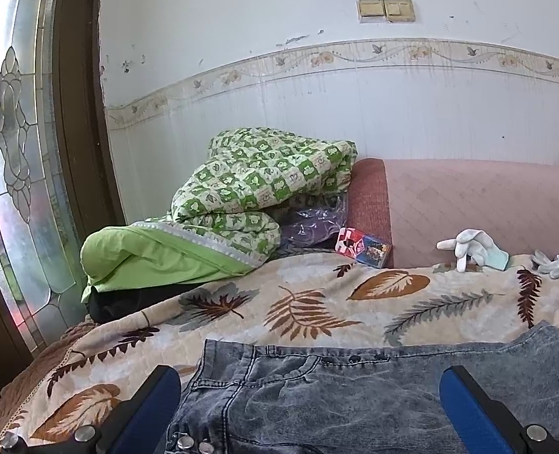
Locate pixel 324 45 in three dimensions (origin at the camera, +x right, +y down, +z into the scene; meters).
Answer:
(0.123, -0.579, 0.835)

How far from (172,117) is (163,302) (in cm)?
77.4

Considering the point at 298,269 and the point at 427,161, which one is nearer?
the point at 298,269

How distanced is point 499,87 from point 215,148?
916mm

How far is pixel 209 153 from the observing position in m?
0.965

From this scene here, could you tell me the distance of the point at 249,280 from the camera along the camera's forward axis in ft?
1.972

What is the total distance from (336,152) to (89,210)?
85.9cm

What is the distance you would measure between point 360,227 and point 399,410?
484 mm

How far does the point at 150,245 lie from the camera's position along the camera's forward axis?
0.560 m

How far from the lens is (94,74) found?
92.5cm

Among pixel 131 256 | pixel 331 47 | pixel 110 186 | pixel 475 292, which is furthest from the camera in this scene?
pixel 110 186

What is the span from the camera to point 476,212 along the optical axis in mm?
576

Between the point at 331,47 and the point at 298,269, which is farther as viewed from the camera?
the point at 331,47

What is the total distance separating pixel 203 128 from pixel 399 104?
64.4cm

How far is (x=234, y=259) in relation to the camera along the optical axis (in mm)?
590

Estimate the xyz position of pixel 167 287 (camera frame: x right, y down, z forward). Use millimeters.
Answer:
(-217, 110, 555)

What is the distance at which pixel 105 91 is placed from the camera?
0.988 metres

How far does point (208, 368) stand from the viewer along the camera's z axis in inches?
13.31

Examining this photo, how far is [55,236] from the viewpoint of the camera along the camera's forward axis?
810mm

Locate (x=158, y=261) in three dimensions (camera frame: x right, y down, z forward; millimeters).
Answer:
(-237, 61, 566)

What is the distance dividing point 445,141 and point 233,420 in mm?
905

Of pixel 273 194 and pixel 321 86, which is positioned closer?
pixel 273 194

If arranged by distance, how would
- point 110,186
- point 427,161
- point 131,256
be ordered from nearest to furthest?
point 131,256, point 427,161, point 110,186
